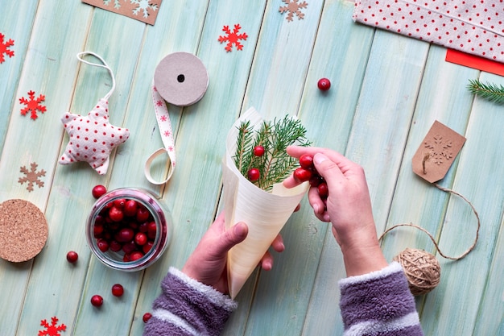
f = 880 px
**Could a parallel gripper set to 0.03 metres close around the white ribbon with red print at (164, 137)? Answer yes or no.**
Yes.

**What depth does the camera see the ribbon spool at (178, 93) at (meters)?**
1.086 metres.

**From this photo, how wide is the ribbon spool at (178, 93) (meters)?**
0.055 metres.

**The ribbon spool at (178, 93) — real length (meters)?**
0.167 metres.

**Give me the width of the fabric star ornament at (92, 130), please. [meters]**
0.080 metres.

